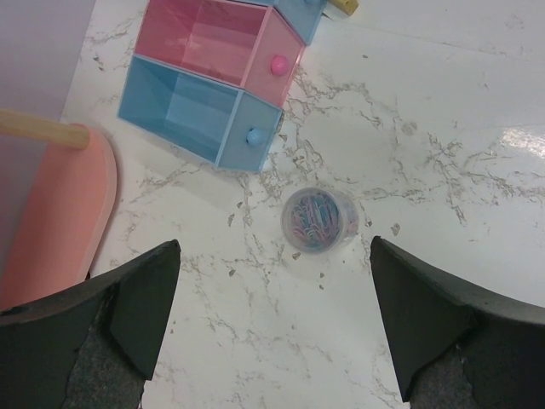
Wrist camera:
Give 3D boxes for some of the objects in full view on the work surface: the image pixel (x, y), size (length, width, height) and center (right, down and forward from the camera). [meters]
1. clear paper clip container: [314, 220]; [0.066, 0.055, 0.052]; [0.046, 0.015, 0.313] m
2. blue drawer: [225, 125]; [0.175, 0.084, 0.078]; [-0.083, -0.102, 0.372] m

